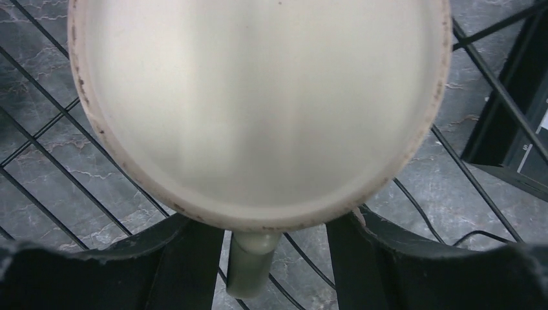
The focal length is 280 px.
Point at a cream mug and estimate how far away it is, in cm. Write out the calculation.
Pixel: (261, 100)
Opposite edges: (106, 148), (416, 148)
Apparent span = 416 - 106 = 310 px
True span ≈ 8.6 cm
Depth = focal length × true span / apparent span = 280 × 8.6 / 310 = 7.8 cm
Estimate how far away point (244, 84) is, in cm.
7.6
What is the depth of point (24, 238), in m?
0.197
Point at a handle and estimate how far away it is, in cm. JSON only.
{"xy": [252, 245], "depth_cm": 10.1}
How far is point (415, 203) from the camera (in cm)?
22.5
